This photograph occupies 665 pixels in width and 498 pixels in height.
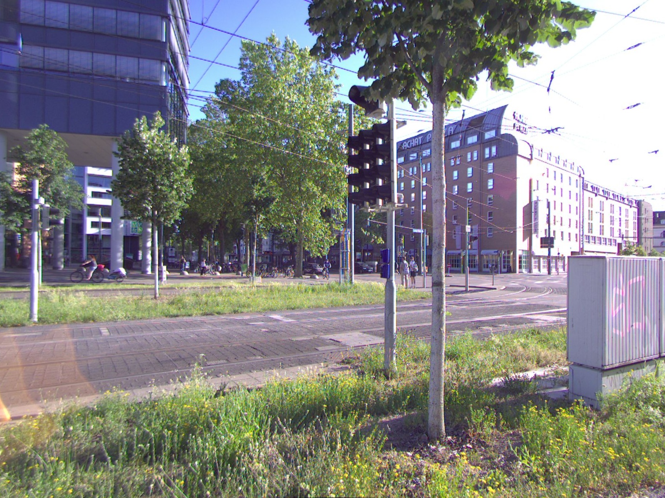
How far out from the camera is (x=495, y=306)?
14001mm

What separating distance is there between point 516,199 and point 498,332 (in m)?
66.6

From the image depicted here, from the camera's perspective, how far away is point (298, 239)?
3866 cm

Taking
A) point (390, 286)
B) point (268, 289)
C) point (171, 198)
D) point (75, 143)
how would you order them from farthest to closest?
point (75, 143)
point (268, 289)
point (171, 198)
point (390, 286)

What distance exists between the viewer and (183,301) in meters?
13.1

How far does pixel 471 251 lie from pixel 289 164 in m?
52.4

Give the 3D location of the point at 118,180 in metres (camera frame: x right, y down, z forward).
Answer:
(-7.32, -2.26, 14.13)

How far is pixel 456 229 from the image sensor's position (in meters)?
72.8

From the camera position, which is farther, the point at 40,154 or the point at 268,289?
the point at 40,154

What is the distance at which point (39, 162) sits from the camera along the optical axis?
69.5ft

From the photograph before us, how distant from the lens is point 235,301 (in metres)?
14.2

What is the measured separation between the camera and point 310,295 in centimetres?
1671

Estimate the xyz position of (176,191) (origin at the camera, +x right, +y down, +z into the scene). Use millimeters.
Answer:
(-5875, -2071, 15541)

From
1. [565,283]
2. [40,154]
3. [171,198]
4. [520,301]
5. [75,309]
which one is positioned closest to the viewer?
[565,283]

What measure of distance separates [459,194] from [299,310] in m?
70.4

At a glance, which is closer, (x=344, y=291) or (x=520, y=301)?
(x=520, y=301)

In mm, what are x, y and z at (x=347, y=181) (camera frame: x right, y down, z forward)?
(225, -955, 6067)

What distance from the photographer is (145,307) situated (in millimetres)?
12316

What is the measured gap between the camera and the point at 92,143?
3227cm

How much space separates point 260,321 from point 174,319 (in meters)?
2.28

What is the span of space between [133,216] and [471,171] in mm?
70198

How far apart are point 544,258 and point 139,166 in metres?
78.1

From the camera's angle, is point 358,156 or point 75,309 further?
point 75,309
